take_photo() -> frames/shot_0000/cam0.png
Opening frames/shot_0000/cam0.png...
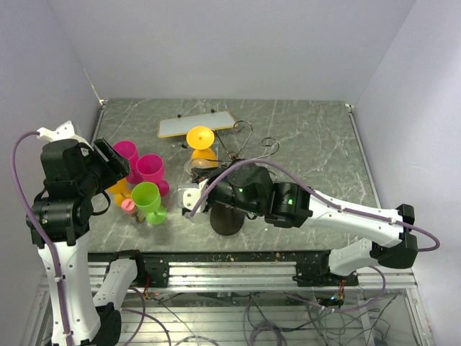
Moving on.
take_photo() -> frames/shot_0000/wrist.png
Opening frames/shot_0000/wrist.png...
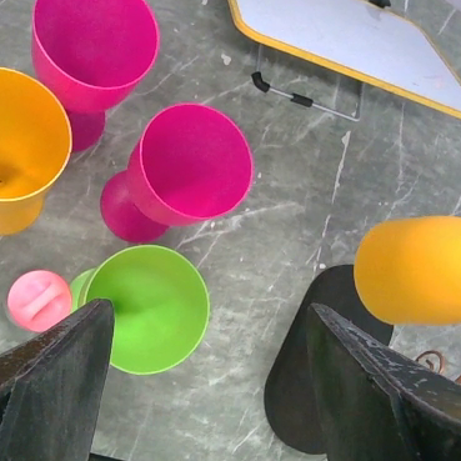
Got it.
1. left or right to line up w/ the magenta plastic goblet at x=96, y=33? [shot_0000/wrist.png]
left
